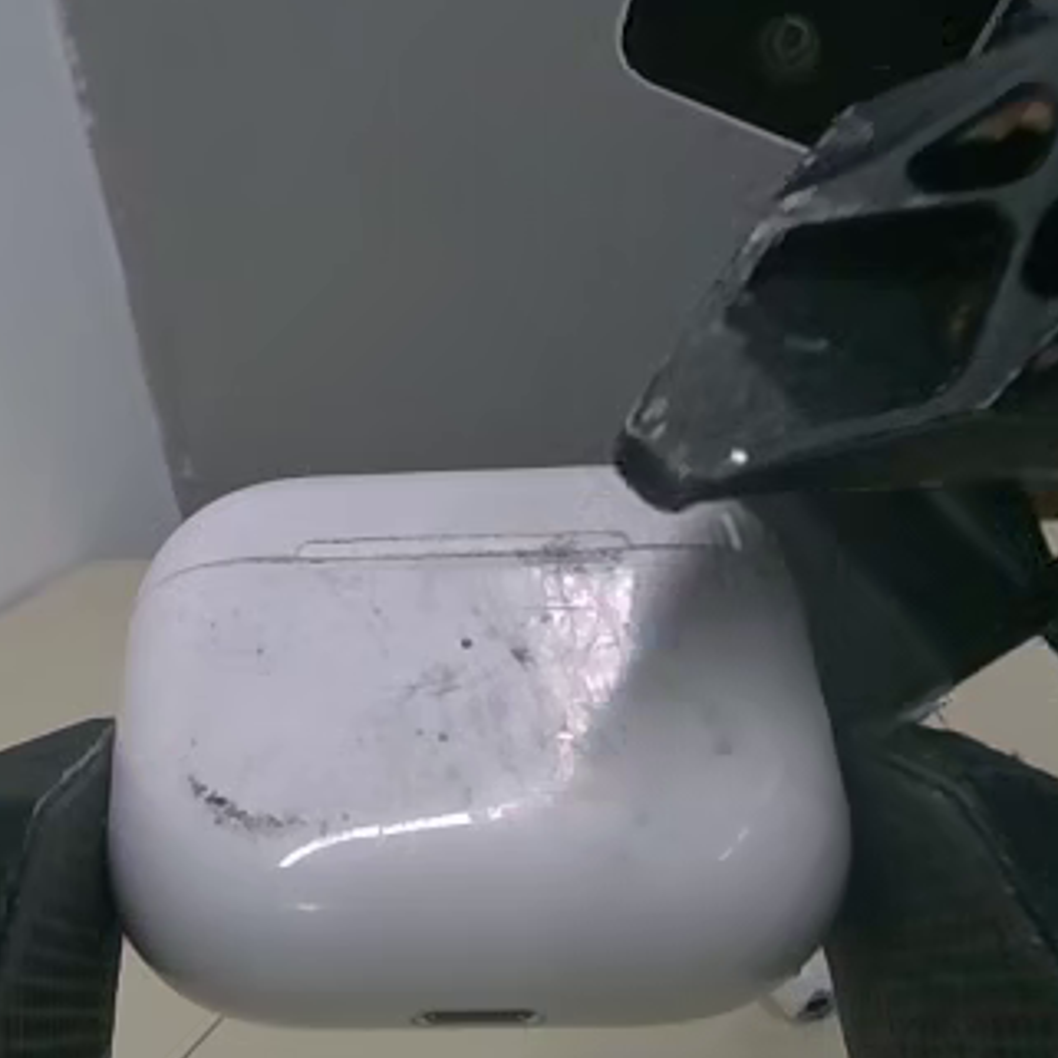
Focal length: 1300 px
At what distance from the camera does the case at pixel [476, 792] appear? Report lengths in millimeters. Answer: Roughly 84 millimeters.
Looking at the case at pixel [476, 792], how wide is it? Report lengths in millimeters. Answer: Roughly 48 millimeters.
